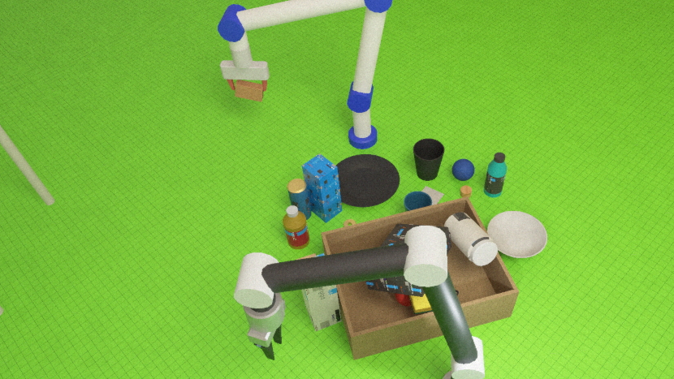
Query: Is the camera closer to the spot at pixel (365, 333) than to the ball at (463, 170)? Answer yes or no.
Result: Yes
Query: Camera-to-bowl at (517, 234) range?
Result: ~1.49 m
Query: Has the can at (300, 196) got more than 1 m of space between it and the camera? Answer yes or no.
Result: Yes
